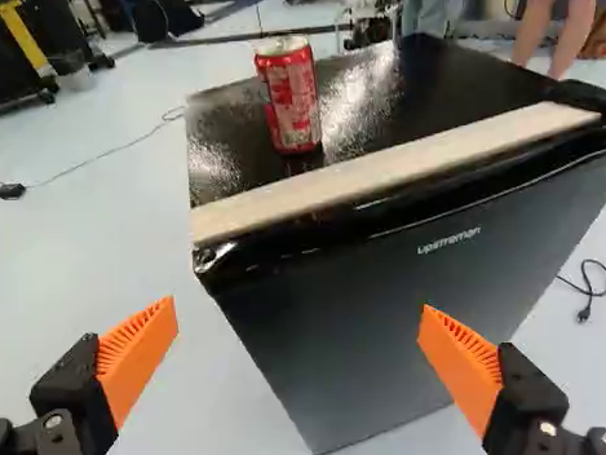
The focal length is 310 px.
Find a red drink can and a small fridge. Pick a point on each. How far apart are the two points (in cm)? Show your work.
Red drink can: pixel (290, 97), depth ~ 31.1 cm
Small fridge: pixel (379, 318), depth ~ 37.9 cm
Offset in the image plane ~ 26.2 cm
Depth offset = 37.9 - 31.1 = 6.8 cm
Distance = sqrt(offset in the image plane**2 + depth offset**2) = sqrt(26.2**2 + 6.8**2) = 27.1 cm
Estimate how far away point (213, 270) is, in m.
0.27
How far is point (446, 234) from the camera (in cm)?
30.6
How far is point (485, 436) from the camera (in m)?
0.12
